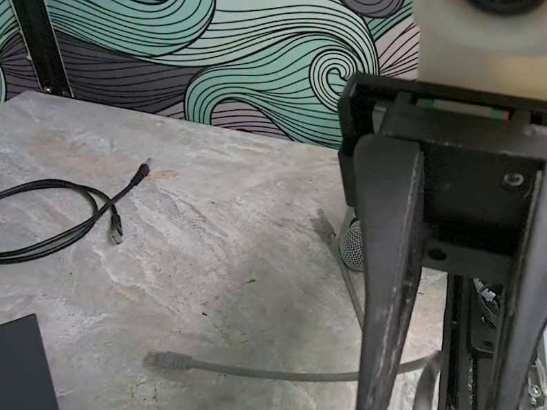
| pixel <293, 25> or pixel <117, 400> nearer camera | pixel <117, 400> |
| pixel <49, 310> or pixel <1, 204> nearer camera | pixel <49, 310> |
| pixel <160, 107> or pixel <392, 83> nearer camera | pixel <392, 83> |
